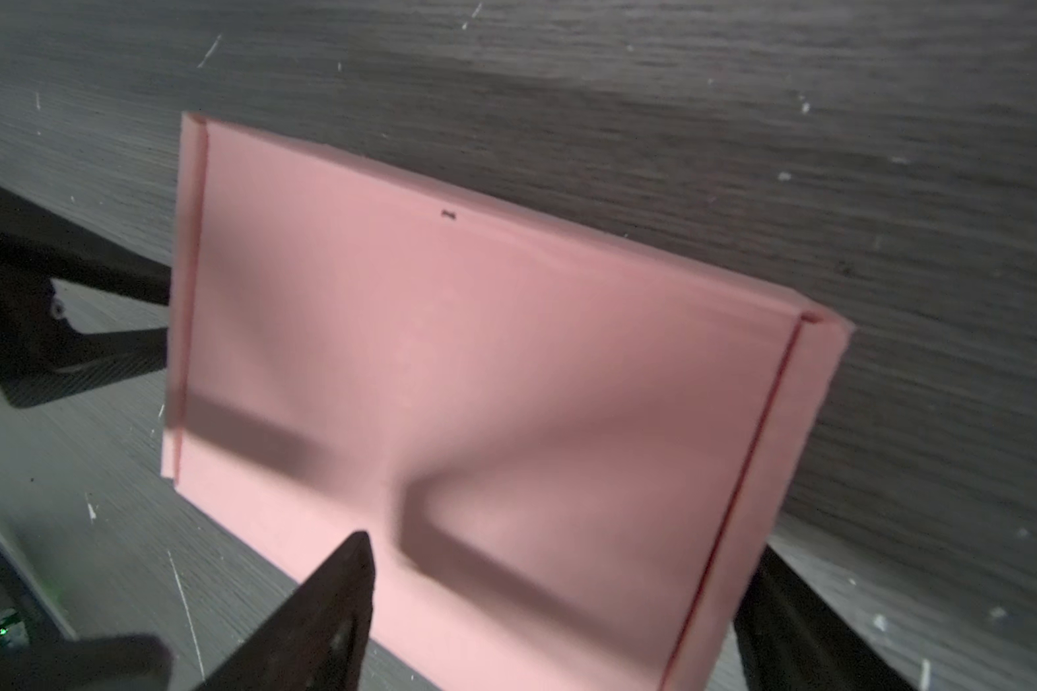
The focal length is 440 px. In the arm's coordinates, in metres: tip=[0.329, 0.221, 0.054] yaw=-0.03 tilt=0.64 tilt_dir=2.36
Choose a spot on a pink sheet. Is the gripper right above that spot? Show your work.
Pink sheet: pixel (459, 375)
Where the gripper would land: (546, 552)
Offset right in the picture ≈ -0.015 m
Offset up in the picture ≈ 0.037 m
Picture right, in the arm's axes = (cos(yaw), sin(yaw)) = (cos(-0.03), sin(-0.03)) = (1.000, -0.030)
Picture up, in the arm's axes = (-sin(yaw), cos(yaw)) = (0.030, 1.000)
Move = offset right × picture right + offset up × picture up = -0.015 × (1.000, -0.030) + 0.037 × (0.030, 1.000) = (-0.014, 0.037) m
Goal = tip + move = (0.329, 0.221) + (-0.014, 0.037) = (0.315, 0.258) m
Length of the move = √((-0.014)² + 0.037²) = 0.040 m
Lined up (within 0.02 m)? 0.040 ≥ 0.02, so no
